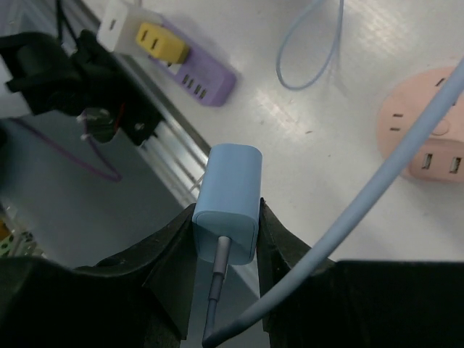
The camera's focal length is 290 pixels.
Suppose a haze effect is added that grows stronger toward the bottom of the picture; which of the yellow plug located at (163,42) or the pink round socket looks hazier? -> the pink round socket
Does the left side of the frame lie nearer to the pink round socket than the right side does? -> no
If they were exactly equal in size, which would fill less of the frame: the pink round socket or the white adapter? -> the white adapter
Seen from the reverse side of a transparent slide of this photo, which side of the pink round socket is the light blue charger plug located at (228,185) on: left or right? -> right
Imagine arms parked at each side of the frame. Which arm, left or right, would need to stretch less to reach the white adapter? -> left
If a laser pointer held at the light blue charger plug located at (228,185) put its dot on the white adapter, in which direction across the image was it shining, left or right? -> left
